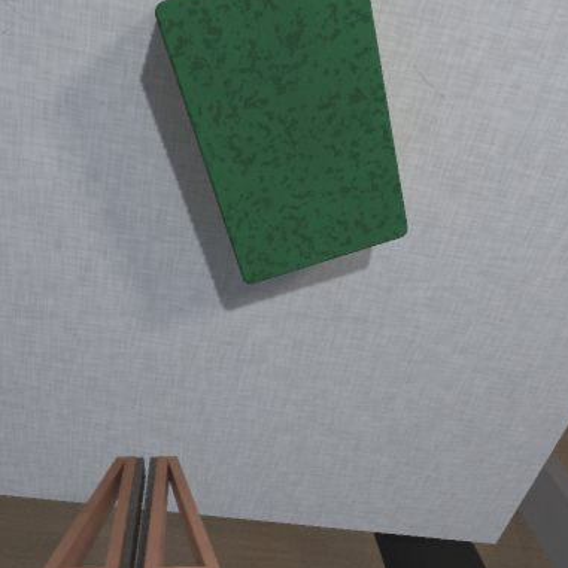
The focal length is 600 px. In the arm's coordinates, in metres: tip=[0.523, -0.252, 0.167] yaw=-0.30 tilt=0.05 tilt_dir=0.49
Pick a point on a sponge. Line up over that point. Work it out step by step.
Sponge: pixel (288, 120)
Spot straight below the gripper: (174, 155)
Error right in the image ≈ 0.044 m
Error up in the image ≈ 0.021 m
Image right, in the arm's axes = (cos(yaw), sin(yaw)) = (cos(-0.30), sin(-0.30)) = (0.955, -0.296)
Image up, in the arm's axes = (-sin(yaw), cos(yaw)) = (0.296, 0.955)
Move = error right * image right + error up * image up = 0.044 * (0.955, -0.296) + 0.021 * (0.296, 0.955) = (0.048, 0.007) m
New position = tip + move = (0.523, -0.252) + (0.048, 0.007) = (0.571, -0.245) m
Distance to move = sqrt(0.048^2 + 0.007^2) = 0.049 m
Lined up to begin with (within 0.02 m)? 0.049 >= 0.02, so no
